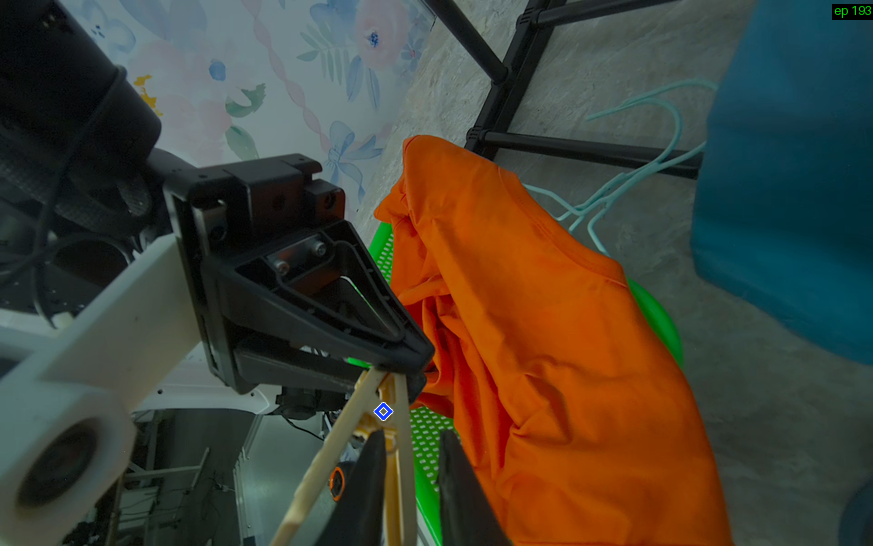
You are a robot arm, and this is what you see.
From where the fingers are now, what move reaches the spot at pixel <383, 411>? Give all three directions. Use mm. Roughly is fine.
left: 13 mm, up: 1 mm, forward: 12 mm
